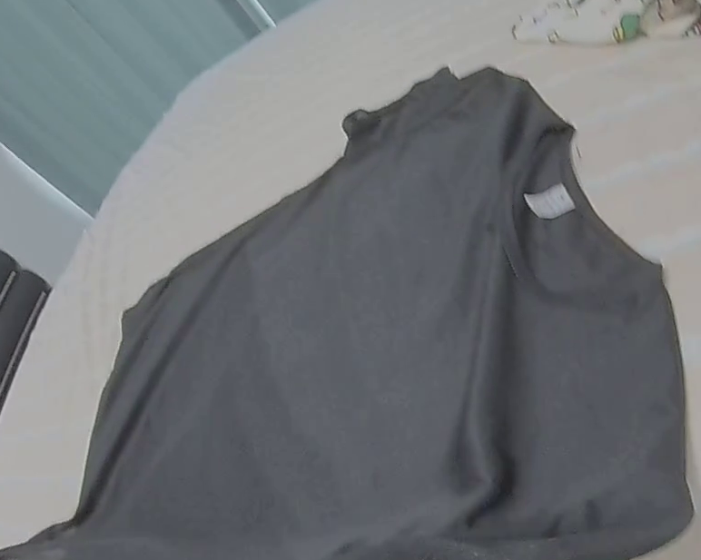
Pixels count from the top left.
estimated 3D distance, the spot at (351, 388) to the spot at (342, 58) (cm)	66.1
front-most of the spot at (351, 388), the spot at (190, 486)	spot at (351, 388)
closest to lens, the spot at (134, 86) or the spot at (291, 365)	spot at (291, 365)
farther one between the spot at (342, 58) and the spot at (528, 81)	spot at (342, 58)
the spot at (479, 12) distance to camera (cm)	62.1
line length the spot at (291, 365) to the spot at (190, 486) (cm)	13.7
